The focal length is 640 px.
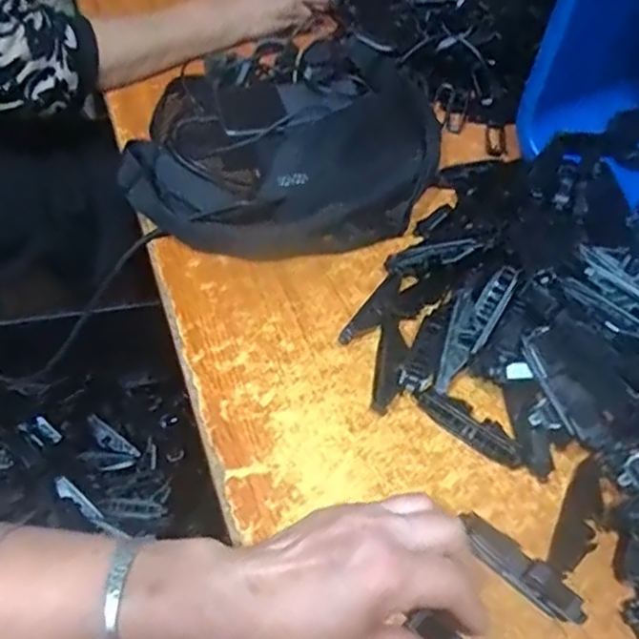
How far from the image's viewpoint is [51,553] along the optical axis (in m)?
0.303

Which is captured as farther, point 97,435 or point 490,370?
point 97,435

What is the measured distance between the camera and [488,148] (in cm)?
63.6

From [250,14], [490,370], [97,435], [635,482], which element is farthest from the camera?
[97,435]

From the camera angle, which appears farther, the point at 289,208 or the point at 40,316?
the point at 40,316

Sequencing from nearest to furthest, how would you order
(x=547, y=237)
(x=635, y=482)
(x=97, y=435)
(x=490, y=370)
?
(x=635, y=482)
(x=490, y=370)
(x=547, y=237)
(x=97, y=435)

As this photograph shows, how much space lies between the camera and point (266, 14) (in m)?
0.709

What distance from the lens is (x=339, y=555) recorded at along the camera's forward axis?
0.997ft

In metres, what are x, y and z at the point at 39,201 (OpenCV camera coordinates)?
(-0.335, -0.141, 0.766)

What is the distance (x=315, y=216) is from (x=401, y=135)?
10.9 cm

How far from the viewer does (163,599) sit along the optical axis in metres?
0.293

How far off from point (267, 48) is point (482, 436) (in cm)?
41.4

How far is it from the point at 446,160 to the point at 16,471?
0.617 meters

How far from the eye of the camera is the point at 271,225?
0.521m

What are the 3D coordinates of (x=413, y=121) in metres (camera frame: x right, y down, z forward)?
(0.082, -0.173, 0.559)

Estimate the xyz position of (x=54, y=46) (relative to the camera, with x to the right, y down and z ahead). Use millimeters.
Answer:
(-240, -248, 580)

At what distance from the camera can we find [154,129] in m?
0.565

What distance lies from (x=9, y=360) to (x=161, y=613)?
0.643m

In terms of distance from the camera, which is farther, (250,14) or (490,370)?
(250,14)

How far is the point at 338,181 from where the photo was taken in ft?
1.739

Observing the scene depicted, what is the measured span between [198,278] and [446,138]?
29.8cm

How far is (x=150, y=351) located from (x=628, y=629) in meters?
0.707

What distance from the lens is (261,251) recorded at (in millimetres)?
521
